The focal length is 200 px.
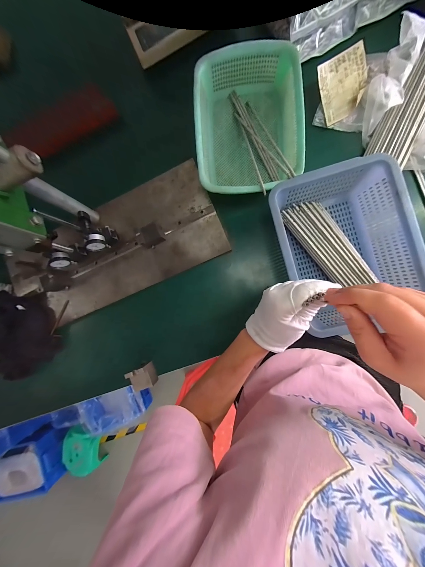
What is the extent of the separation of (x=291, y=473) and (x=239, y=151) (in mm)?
572

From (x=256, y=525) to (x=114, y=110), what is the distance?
0.82 meters

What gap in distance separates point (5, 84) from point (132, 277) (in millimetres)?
654

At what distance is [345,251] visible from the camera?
0.42 m

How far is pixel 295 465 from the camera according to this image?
0.507ft

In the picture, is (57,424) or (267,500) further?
(57,424)

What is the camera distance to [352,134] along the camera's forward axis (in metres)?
0.45

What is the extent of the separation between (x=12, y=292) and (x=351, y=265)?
2.632ft

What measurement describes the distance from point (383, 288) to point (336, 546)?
17.6cm

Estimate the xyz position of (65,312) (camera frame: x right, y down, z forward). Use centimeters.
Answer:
(-37.2, 7.4, 50.4)

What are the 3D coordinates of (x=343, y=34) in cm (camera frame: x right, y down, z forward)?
(28.7, -54.7, 43.6)

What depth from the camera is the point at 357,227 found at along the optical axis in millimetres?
441

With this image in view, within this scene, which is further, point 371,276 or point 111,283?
point 111,283

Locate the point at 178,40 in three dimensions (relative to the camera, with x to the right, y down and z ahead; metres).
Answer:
(-0.079, -0.572, 0.468)

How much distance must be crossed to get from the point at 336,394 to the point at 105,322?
516mm

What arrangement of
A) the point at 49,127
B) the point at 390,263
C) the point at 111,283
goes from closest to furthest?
the point at 390,263 → the point at 111,283 → the point at 49,127

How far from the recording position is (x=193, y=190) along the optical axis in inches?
18.65

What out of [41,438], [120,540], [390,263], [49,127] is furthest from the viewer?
[41,438]

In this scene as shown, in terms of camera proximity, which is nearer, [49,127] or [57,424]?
[49,127]

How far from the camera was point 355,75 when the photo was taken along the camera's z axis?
400 millimetres

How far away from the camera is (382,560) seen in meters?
0.12

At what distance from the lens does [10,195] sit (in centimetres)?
27.0

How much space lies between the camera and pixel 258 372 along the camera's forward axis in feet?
1.14
